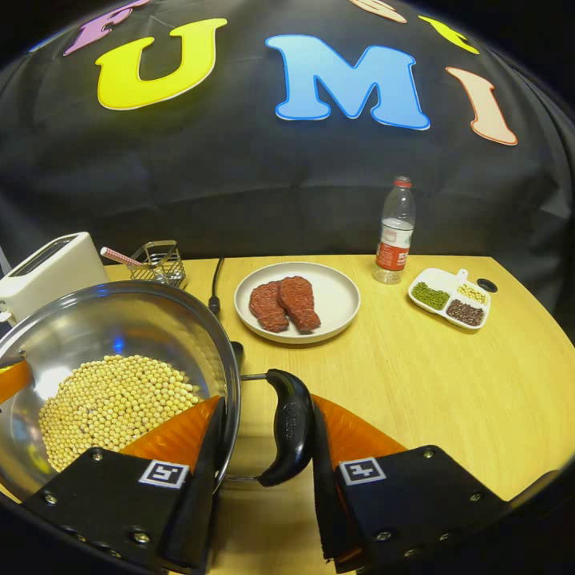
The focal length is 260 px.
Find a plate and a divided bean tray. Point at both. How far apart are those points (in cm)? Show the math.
Plate: at (336, 292), depth ≈ 43.5 cm
Divided bean tray: at (438, 280), depth ≈ 42.0 cm
Gap across the image ≈ 22.6 cm
Depth gap = 43.5 - 42.0 = 1.5 cm
Total distance = sqrt(gap across the image^2 + depth gap^2) = sqrt(22.6^2 + 1.5^2) = 22.6 cm
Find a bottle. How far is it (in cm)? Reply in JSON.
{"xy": [400, 206], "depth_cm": 37.1}
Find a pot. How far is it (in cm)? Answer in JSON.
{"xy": [126, 318], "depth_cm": 23.4}
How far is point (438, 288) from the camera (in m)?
0.404
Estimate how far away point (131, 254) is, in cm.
58.0
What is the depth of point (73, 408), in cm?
17.1
